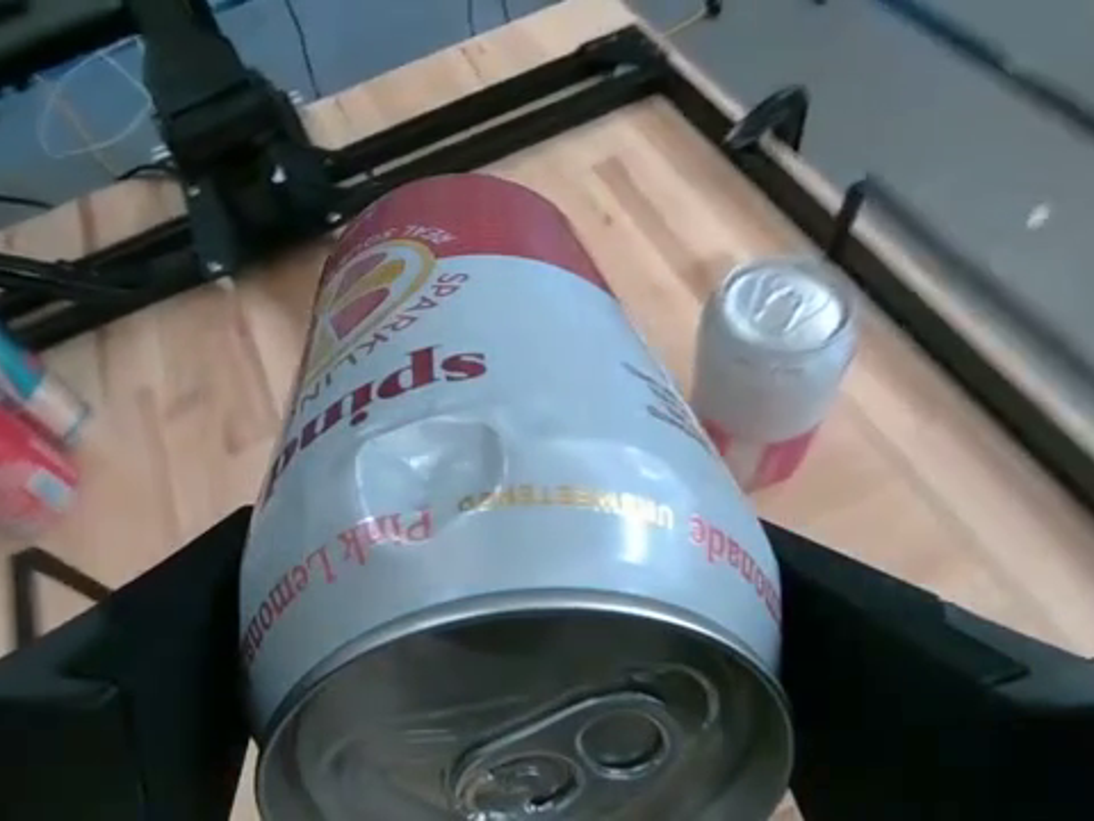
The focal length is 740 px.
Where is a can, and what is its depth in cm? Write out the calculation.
Position in the image: (776, 329)
Opposite edges: (697, 365), (839, 380)
Span in pixels = sqrt((839 - 697)^2 + (380 - 365)^2) = 143 px
Actual span: about 6.0 cm
Distance = focal length * actual span / span in pixels = 740 * 6.0 / 143 = 31.0 cm
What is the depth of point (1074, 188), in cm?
162.4
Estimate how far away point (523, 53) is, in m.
0.721
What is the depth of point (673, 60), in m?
0.656
